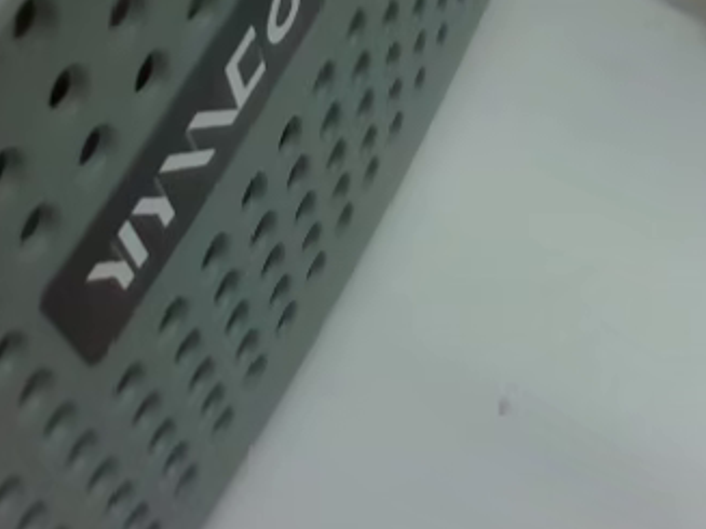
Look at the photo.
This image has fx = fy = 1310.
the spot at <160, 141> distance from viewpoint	144 mm
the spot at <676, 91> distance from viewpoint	274 mm
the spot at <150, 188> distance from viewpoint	146 mm
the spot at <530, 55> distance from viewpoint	280 mm
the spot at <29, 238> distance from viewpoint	128 mm
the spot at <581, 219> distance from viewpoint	262 mm
